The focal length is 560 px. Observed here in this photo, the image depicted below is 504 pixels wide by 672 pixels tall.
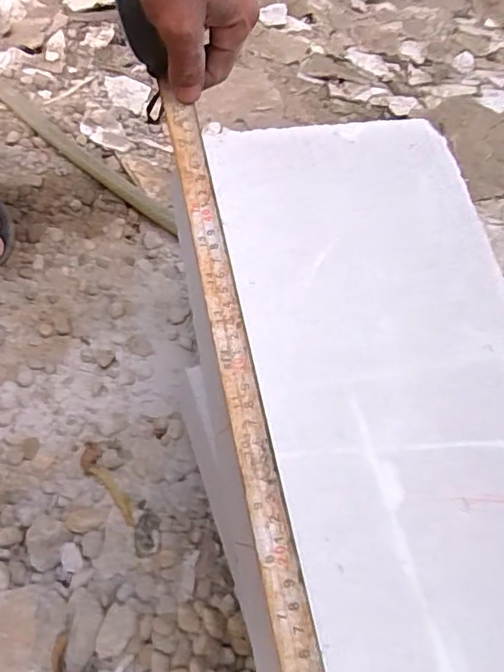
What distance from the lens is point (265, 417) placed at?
330 mm

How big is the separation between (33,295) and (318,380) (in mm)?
345

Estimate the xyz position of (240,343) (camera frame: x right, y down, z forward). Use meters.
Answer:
(-0.009, 0.002, 0.338)

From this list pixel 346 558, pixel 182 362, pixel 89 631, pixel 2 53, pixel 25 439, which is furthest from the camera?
pixel 2 53

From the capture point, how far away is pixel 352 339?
1.172 feet

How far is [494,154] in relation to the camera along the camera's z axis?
766 millimetres

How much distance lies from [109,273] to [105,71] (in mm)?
330

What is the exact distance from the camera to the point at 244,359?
13.24 inches

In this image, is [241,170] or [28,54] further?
[28,54]

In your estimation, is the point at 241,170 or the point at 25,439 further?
the point at 25,439

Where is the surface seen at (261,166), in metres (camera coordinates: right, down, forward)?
(0.005, -0.119, 0.379)

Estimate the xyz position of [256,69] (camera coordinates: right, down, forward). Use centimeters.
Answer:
(0.6, -38.8, 77.0)

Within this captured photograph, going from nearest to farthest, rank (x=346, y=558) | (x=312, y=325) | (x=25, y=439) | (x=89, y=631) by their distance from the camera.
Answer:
(x=346, y=558), (x=312, y=325), (x=89, y=631), (x=25, y=439)

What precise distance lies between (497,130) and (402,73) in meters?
0.16

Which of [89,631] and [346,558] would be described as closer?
[346,558]

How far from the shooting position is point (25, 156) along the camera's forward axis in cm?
61.3

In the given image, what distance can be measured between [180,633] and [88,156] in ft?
1.60

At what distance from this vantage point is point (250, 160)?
378 millimetres

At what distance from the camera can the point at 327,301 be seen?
0.36 meters

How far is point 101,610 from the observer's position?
46.7cm

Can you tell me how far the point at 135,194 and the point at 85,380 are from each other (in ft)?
0.73

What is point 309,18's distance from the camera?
84.3cm

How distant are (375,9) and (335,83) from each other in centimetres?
24.4
